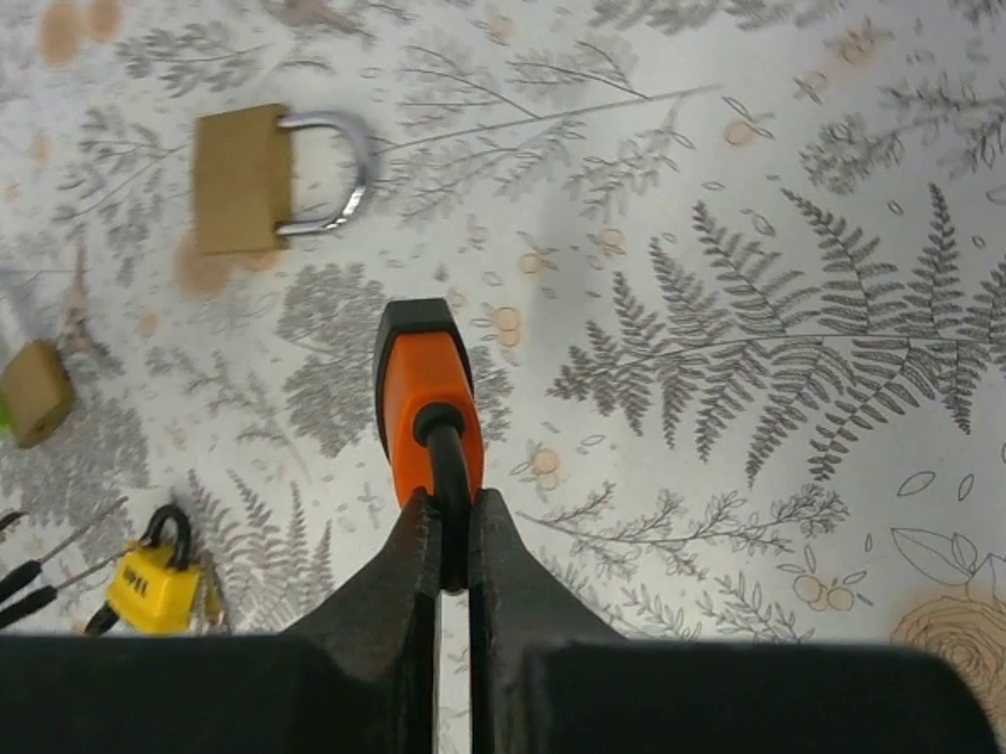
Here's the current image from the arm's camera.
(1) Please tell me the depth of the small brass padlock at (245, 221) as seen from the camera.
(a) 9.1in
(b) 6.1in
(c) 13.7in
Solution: (c)
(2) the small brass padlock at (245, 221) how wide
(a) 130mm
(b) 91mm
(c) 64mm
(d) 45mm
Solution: (c)
